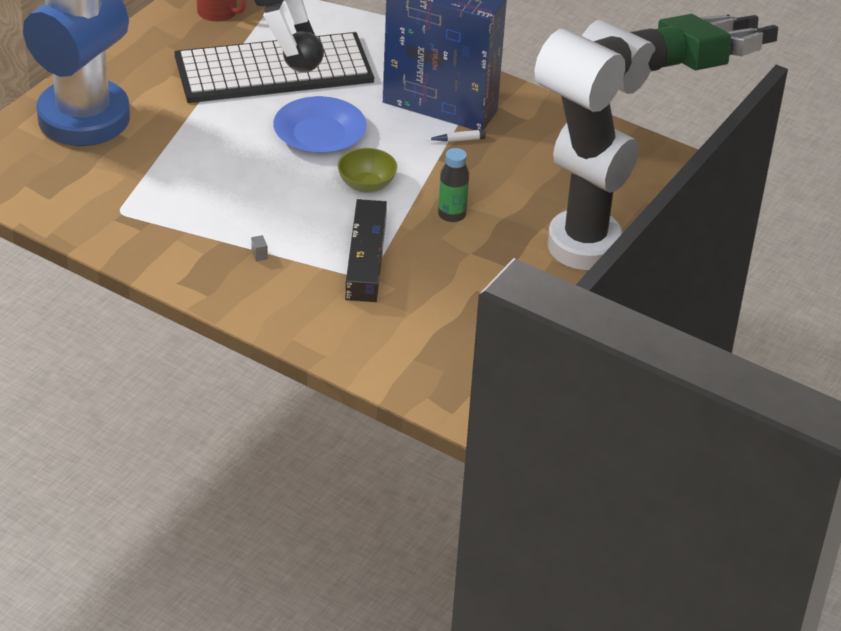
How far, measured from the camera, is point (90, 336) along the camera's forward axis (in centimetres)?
384.5

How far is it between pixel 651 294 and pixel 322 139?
60.2 centimetres

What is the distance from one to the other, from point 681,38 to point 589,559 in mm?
1225

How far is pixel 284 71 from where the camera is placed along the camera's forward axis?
3228 mm

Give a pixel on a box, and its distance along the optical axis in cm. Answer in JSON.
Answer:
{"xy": [366, 251], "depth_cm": 287.7}

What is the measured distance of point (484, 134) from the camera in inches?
123.43

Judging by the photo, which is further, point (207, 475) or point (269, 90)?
point (207, 475)

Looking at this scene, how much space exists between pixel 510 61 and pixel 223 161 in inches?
63.77

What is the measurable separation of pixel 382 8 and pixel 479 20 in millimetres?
1721

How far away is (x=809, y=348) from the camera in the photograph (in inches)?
153.69

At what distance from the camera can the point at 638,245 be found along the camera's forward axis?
2.70 metres

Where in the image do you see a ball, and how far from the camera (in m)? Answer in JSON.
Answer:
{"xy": [308, 51], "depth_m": 2.766}

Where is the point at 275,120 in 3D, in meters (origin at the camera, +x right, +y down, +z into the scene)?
(-0.223, -0.300, 3.125)

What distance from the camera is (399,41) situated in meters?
3.11

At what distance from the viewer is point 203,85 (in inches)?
125.57

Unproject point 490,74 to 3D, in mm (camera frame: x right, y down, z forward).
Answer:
(107, -368, 3101)

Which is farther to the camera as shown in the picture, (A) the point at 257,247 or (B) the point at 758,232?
(B) the point at 758,232

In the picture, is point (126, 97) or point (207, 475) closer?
point (126, 97)

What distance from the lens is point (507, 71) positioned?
179.09 inches
